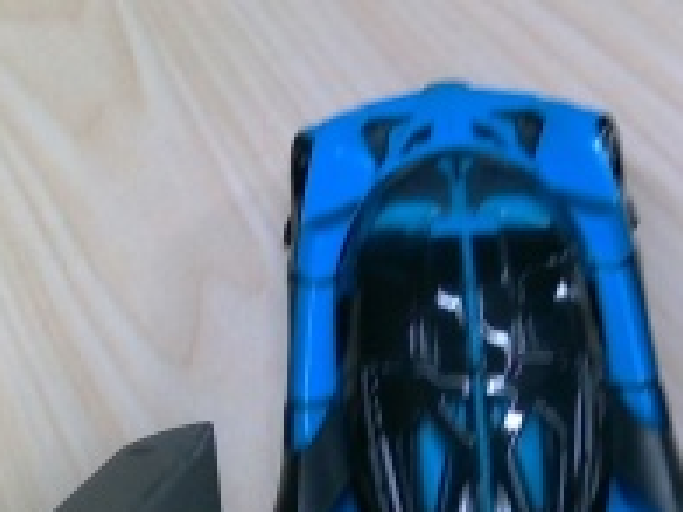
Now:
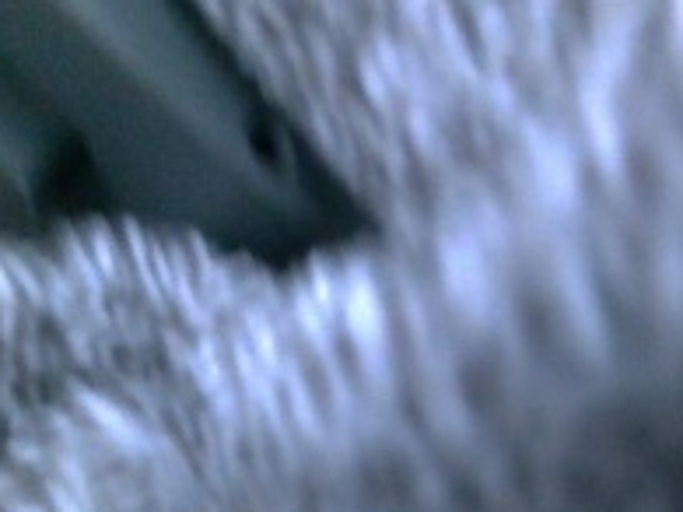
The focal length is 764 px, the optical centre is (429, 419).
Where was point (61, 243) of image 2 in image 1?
moved
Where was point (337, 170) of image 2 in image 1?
moved
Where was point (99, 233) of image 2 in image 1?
moved
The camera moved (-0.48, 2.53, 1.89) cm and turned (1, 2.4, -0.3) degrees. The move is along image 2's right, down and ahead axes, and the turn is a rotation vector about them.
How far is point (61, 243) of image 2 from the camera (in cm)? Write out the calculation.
Same point in image 1: it moved, so can't triangulate
Depth by eye ≈ 4.7 cm
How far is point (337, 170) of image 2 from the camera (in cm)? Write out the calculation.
Same point in image 1: it moved, so can't triangulate
Depth by eye ≈ 4.3 cm
